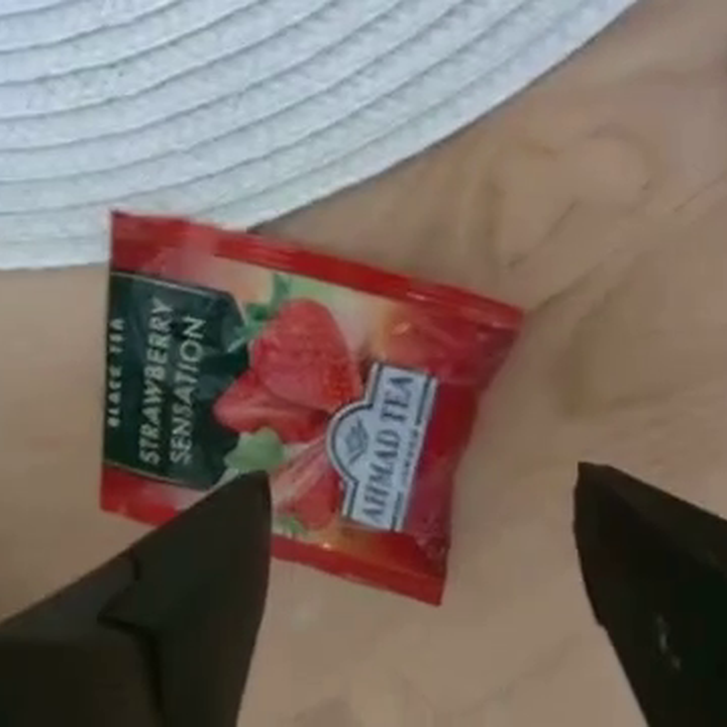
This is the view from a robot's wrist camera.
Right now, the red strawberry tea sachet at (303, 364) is 3 centimetres from the gripper tips.
